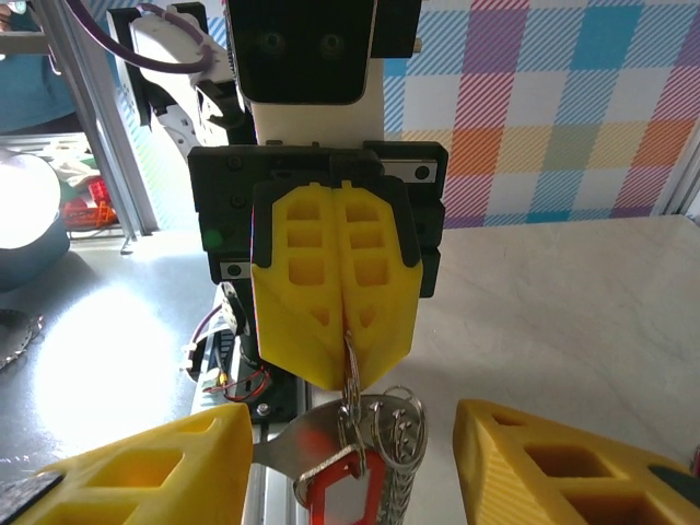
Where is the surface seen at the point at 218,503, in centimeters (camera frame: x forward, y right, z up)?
(7.3, -2.2, -4.1)

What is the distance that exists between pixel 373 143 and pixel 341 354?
0.320ft

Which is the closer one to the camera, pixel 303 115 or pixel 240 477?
pixel 240 477

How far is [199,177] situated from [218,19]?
1.588 feet

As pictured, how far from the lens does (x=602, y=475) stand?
0.210 ft

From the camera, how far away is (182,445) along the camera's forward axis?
0.072 metres

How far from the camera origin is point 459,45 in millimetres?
631

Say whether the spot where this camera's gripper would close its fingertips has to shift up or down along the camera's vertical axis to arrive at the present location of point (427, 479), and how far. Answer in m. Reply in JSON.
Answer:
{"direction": "down", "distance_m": 0.177}

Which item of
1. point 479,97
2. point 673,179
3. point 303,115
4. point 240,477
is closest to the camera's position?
point 240,477

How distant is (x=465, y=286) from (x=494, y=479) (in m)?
0.596

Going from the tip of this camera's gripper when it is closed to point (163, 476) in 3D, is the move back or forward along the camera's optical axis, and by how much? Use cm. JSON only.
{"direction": "back", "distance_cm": 2.0}

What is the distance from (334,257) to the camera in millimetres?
126

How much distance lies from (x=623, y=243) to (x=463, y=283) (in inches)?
12.39

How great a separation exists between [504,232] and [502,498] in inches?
29.20

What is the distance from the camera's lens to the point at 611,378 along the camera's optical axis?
0.508 meters

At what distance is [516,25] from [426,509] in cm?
64.3

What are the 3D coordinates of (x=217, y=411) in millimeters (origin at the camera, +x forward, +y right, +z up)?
(86, -26, -30)

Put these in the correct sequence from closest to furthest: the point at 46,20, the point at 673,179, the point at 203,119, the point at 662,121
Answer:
the point at 203,119
the point at 46,20
the point at 662,121
the point at 673,179

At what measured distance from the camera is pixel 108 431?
1.523 feet

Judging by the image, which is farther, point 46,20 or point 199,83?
point 46,20

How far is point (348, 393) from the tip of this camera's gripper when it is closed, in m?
0.015

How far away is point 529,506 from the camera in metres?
0.057

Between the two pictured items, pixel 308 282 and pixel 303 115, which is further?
pixel 303 115

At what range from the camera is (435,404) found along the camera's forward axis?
48.7 centimetres

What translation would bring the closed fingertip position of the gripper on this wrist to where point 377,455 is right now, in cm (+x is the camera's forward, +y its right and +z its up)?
(0.8, 0.6, -1.0)

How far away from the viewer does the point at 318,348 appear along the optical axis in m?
0.111

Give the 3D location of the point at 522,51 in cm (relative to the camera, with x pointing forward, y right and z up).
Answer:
(64.6, 26.9, 32.2)
